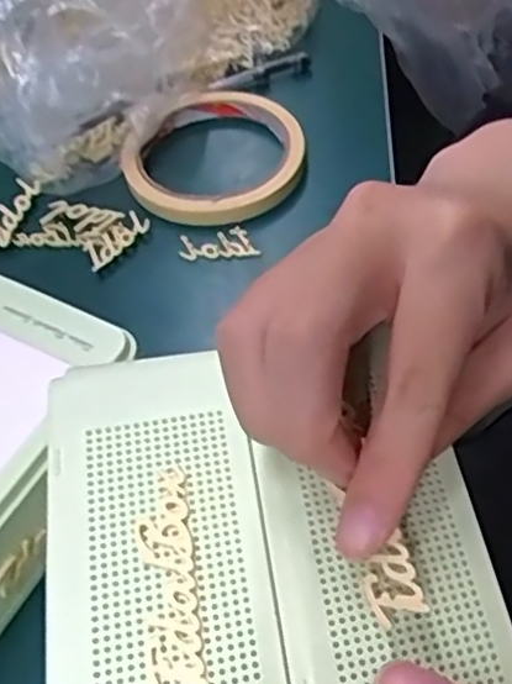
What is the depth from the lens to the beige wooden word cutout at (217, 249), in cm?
38.6
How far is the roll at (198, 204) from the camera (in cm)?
40.7
